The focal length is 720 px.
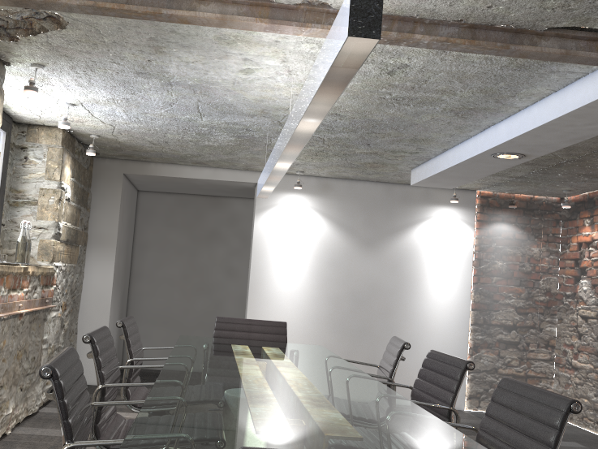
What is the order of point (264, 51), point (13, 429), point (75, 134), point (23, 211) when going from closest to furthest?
point (264, 51)
point (13, 429)
point (23, 211)
point (75, 134)

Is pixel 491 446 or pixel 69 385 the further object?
pixel 491 446

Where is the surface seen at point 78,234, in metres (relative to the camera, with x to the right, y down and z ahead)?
(-1.93, 0.09, 6.22)

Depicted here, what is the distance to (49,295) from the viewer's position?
208 inches

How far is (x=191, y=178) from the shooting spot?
6.91 m

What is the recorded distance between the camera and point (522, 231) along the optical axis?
6.08m

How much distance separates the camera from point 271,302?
6908 mm

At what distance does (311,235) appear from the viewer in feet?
23.0

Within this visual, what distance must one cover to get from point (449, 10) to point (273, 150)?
3.64 ft

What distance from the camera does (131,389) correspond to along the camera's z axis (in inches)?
145

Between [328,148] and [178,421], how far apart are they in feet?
12.8

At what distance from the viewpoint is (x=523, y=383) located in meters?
2.31

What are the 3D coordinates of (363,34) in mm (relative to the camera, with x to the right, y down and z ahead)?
(139, -408, 1553)

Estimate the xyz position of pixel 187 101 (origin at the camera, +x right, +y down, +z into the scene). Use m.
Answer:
(-0.68, -0.75, 4.39)

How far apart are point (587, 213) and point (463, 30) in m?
2.68

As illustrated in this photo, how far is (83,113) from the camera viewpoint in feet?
16.1

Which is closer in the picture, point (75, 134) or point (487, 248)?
point (75, 134)

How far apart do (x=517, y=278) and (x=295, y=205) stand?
2.15m

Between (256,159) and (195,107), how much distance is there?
5.98ft

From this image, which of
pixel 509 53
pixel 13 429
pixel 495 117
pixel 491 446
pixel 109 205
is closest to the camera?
pixel 491 446

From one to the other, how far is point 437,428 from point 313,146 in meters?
3.66

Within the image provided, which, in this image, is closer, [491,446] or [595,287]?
[491,446]

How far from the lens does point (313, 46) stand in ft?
10.6
